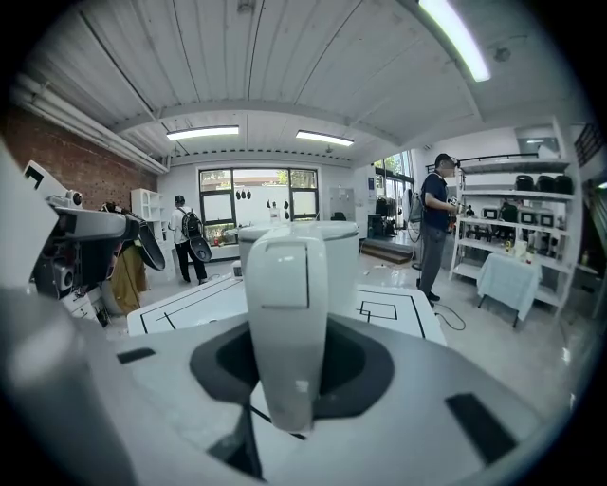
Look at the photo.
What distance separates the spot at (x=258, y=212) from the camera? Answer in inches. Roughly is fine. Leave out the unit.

155

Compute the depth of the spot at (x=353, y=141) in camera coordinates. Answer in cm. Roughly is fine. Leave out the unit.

235

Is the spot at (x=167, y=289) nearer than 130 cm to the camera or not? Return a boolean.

False

